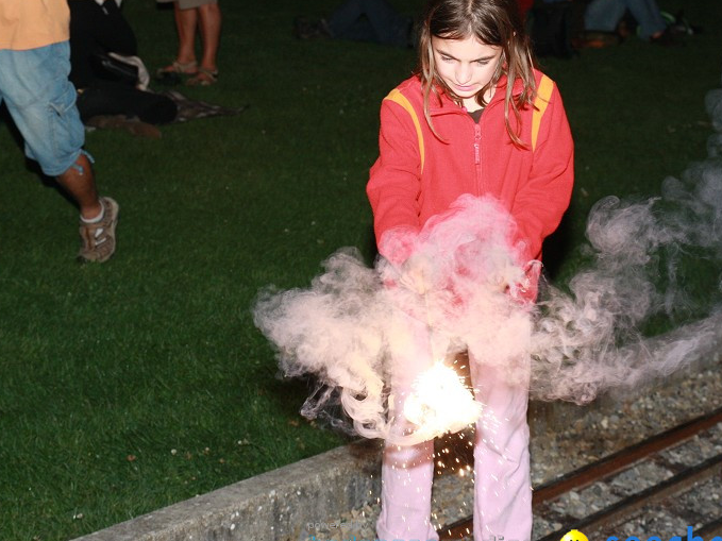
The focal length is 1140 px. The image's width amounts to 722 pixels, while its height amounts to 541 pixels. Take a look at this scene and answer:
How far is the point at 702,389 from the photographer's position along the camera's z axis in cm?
616

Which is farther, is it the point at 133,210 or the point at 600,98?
the point at 600,98

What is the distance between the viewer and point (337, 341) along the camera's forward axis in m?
4.26

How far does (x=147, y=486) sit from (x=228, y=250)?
268 cm

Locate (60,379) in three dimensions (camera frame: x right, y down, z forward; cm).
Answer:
(-140, 51, 527)

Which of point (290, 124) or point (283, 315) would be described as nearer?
point (283, 315)

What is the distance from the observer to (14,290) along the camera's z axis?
6.23 meters

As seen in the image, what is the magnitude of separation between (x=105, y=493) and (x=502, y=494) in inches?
61.6

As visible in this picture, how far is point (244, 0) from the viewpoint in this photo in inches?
616

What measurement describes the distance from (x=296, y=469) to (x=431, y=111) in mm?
1640

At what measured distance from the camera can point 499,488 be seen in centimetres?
393

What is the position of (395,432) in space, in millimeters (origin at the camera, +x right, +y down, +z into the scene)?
(119, 566, 3994)

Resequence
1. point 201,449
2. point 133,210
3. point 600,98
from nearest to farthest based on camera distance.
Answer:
point 201,449
point 133,210
point 600,98

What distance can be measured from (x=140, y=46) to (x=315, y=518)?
869 cm

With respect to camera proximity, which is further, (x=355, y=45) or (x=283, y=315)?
(x=355, y=45)

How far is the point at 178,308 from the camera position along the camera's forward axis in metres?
6.09

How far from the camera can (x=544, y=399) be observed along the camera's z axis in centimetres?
546

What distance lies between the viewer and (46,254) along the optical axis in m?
6.76

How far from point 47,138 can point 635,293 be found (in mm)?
3612

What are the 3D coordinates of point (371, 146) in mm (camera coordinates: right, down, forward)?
(89, -1040, 9501)

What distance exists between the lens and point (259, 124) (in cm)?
985

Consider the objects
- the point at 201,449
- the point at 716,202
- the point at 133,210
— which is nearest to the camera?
the point at 201,449

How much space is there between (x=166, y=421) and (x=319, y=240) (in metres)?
2.43
